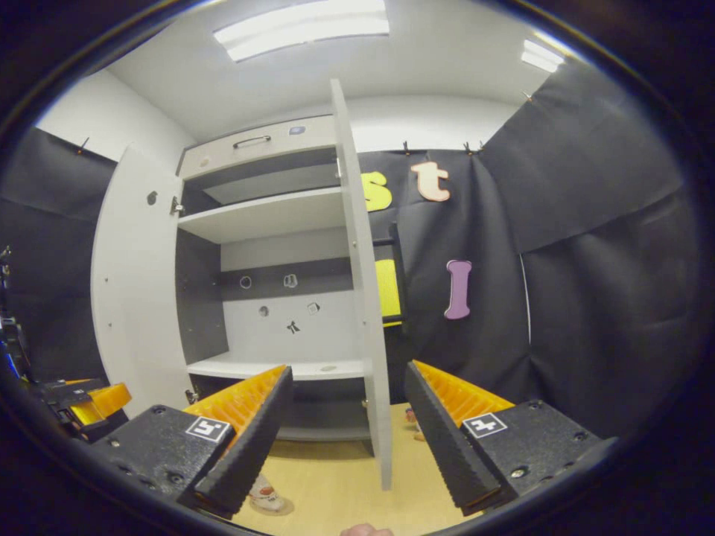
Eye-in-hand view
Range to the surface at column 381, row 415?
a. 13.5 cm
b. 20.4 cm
b

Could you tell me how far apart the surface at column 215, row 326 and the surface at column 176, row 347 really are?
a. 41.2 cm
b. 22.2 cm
b

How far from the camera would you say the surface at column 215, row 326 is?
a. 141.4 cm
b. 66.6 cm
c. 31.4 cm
b

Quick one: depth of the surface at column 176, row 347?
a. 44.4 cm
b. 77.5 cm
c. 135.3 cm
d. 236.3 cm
a

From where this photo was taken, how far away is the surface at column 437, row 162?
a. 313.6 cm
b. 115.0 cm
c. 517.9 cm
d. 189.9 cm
b

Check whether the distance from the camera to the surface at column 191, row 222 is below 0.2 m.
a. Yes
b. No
b

